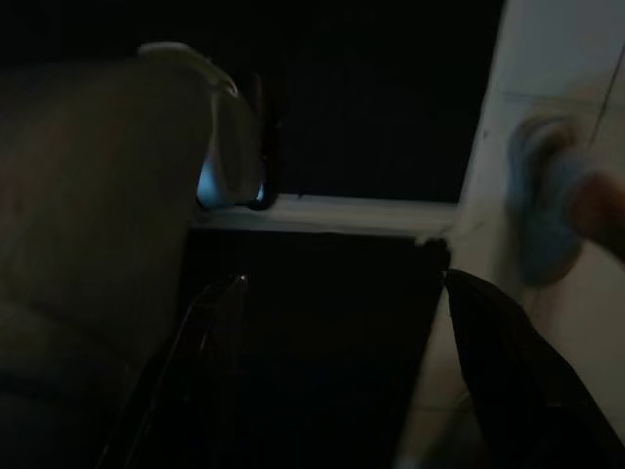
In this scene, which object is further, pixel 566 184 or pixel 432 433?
pixel 432 433

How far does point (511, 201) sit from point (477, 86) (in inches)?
7.54

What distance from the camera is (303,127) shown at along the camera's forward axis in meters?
0.573

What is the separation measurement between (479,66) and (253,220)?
395mm

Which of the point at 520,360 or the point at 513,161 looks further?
the point at 513,161

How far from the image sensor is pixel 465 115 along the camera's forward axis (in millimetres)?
587

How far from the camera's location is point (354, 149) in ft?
1.938

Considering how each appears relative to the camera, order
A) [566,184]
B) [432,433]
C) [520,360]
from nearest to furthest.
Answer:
[520,360] → [566,184] → [432,433]

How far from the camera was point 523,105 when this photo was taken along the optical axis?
0.581 meters

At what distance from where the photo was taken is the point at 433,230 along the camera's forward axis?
647 mm

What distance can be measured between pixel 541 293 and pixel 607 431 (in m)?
0.690

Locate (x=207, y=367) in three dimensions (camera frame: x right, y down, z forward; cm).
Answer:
(-2.0, 2.7, 7.8)

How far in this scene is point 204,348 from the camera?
0.256 ft

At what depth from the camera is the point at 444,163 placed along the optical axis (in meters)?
0.607

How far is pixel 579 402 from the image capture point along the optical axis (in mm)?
66

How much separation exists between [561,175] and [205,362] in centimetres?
59.4

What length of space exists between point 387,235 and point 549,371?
57.4cm

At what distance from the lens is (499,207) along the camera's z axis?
2.088 feet

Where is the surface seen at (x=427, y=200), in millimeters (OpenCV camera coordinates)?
(181, -44, 626)

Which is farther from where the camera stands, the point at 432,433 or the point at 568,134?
the point at 432,433

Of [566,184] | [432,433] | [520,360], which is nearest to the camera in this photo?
[520,360]

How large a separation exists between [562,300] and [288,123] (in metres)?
0.541

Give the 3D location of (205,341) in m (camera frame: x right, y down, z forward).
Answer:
(-0.021, 0.022, 0.079)
